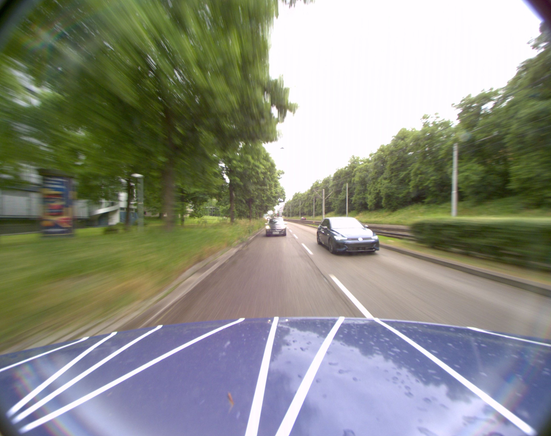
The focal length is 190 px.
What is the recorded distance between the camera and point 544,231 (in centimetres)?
430

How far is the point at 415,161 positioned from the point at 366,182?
15.3 meters

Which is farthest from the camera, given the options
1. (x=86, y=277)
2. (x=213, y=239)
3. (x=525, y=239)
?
(x=213, y=239)

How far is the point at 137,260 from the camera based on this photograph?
4443mm

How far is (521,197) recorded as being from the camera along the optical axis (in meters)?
20.4

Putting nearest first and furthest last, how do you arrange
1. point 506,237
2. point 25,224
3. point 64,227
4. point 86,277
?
point 86,277
point 506,237
point 64,227
point 25,224

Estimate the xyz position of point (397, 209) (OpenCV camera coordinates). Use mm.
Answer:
(24665, -1653, 38936)

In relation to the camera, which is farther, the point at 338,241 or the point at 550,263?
the point at 338,241

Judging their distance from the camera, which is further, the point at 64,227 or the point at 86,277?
the point at 64,227

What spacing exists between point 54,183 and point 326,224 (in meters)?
15.2

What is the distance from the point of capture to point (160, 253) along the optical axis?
4786mm

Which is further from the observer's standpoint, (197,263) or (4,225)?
(4,225)

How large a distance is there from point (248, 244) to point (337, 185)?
59.7 metres

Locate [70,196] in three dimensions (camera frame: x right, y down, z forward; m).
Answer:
(-12.03, -1.24, 11.54)

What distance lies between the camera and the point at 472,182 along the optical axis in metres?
23.1

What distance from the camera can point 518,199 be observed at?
847 inches

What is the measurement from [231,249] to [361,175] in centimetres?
5476

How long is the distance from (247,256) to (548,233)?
852 centimetres

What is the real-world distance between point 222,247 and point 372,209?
4948 cm

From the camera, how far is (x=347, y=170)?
59.7 meters

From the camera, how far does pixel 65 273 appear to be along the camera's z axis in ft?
11.9

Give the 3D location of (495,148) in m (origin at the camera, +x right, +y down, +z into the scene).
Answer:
(28.28, -8.90, 24.79)

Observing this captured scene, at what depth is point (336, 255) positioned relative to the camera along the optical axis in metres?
7.91
